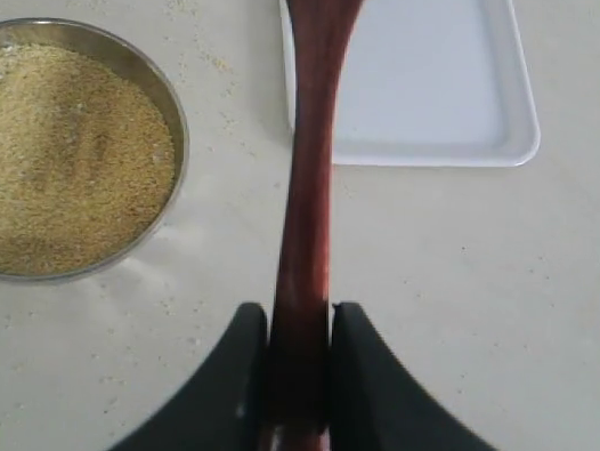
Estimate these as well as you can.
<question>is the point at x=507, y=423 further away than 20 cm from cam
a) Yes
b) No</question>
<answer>a) Yes</answer>
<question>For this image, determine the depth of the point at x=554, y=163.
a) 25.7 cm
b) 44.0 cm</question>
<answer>b) 44.0 cm</answer>
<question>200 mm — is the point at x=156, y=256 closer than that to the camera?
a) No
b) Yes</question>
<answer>a) No</answer>
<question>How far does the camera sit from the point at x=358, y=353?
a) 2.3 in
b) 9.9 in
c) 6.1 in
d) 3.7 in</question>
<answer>d) 3.7 in</answer>
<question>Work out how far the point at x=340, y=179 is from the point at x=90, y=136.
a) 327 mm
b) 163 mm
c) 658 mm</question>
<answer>b) 163 mm</answer>
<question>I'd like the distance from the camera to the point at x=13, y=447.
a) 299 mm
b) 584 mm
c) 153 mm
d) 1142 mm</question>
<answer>a) 299 mm</answer>
